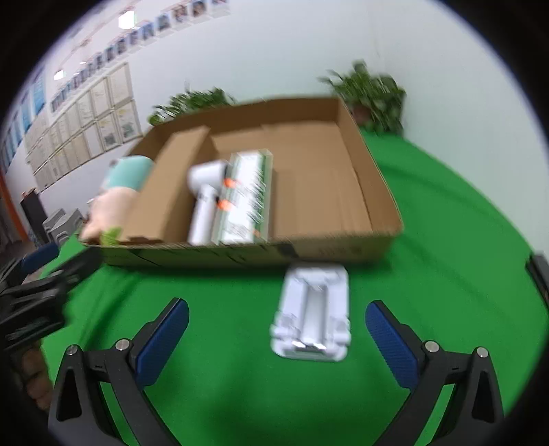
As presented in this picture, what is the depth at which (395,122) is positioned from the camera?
79.1 centimetres

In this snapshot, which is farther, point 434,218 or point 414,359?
point 434,218

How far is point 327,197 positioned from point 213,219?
0.173m

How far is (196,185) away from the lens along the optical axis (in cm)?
27.6

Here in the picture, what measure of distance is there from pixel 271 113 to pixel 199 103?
2.367ft

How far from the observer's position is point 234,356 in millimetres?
167

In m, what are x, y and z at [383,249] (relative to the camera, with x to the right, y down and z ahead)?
(0.108, 0.015, 0.194)

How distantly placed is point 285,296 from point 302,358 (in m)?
0.061

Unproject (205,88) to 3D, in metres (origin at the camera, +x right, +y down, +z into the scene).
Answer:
(-0.433, -0.891, 0.997)

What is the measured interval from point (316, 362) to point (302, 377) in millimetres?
18

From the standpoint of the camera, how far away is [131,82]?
88.2 cm

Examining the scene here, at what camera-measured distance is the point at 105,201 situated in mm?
230

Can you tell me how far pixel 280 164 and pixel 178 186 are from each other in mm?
188

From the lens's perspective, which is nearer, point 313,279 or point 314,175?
point 313,279

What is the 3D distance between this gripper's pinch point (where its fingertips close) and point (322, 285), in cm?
8.2

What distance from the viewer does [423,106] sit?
1.829 feet

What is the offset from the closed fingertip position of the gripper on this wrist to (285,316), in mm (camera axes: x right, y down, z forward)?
(7, 36, 49)

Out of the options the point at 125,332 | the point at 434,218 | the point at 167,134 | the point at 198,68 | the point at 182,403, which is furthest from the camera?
the point at 198,68

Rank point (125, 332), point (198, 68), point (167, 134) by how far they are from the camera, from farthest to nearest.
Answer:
1. point (198, 68)
2. point (167, 134)
3. point (125, 332)

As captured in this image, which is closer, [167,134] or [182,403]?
[182,403]

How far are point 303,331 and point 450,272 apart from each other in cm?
22.1

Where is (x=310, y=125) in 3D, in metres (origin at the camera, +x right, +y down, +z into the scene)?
(0.080, -0.259, 0.444)

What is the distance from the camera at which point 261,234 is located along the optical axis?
9.78 inches

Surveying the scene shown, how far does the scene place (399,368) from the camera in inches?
2.43

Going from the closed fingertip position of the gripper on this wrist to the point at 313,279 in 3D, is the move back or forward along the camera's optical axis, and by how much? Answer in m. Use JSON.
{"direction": "forward", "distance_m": 0.072}

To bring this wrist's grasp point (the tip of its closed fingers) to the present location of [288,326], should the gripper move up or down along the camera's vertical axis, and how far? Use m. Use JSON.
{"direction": "down", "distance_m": 0.042}

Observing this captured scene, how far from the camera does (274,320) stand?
19.4 cm
